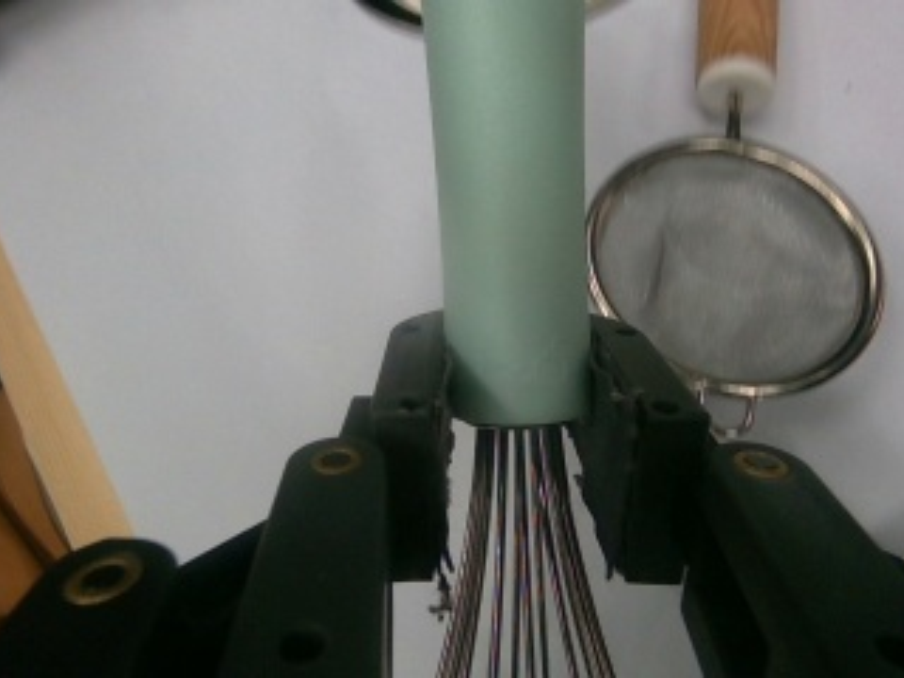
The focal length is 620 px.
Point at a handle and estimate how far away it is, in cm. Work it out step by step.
Location: (750, 60)
Edges: (700, 56), (776, 59)
Apparent span = √((776 − 700)² + (59 − 56)²) = 76 px
Physical span ≈ 2.0 cm
Distance = focal length × physical span ÷ apparent span = 620 × 2.0 ÷ 76 = 16.3 cm
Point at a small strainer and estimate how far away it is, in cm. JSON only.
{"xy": [733, 250], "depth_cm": 17.4}
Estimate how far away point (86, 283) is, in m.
0.222
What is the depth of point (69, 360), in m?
0.213
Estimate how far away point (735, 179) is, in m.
0.162
